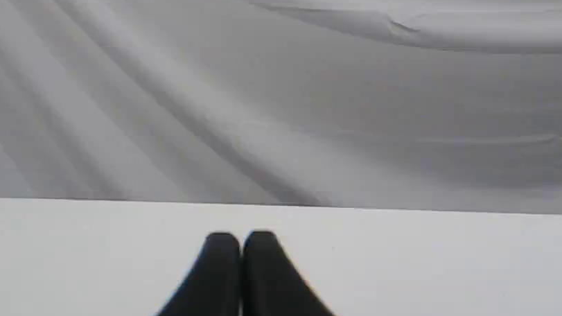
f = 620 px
foreground pick, the spot at (384, 233) vs the spot at (380, 19)	the spot at (384, 233)
the spot at (501, 199) distance from lens	52 in
distance from the spot at (200, 278) to the spot at (388, 132)	46 in
distance from camera to the spot at (197, 107)	47 in
the spot at (6, 288) ↔ the spot at (384, 233) distance	15 in
